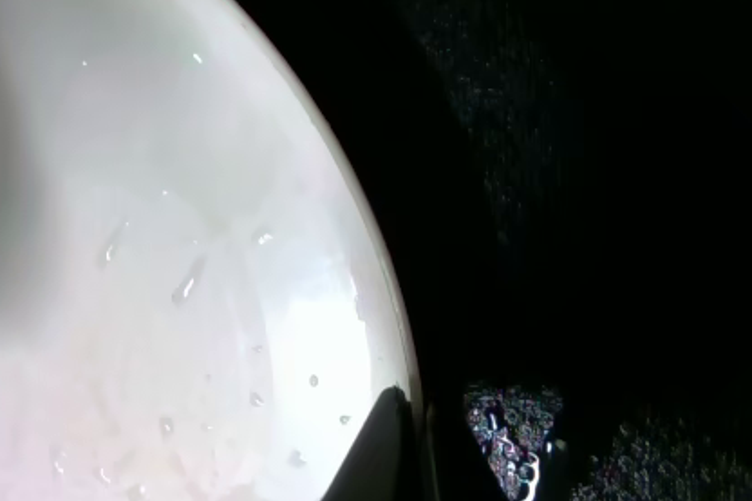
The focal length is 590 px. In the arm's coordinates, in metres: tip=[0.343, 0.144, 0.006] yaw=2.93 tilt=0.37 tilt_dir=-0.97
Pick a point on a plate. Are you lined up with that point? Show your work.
Plate: at (103, 259)
Spot straight below the gripper: (423, 400)
Offset right in the picture ≈ -0.066 m
Offset up in the picture ≈ 0.023 m
Picture right, in the arm's axes = (cos(yaw), sin(yaw)) = (cos(2.93), sin(2.93)) = (-0.978, 0.210)
Picture up, in the arm's axes = (-sin(yaw), cos(yaw)) = (-0.210, -0.978)
Move = offset right * picture right + offset up * picture up = -0.066 * (-0.978, 0.210) + 0.023 * (-0.210, -0.978) = (0.060, -0.036) m
New position = tip + move = (0.343, 0.144) + (0.060, -0.036) = (0.403, 0.108) m
Distance to move = sqrt(0.060^2 + (-0.036)^2) = 0.070 m
Lined up (within 0.02 m)? 0.070 >= 0.02, so no
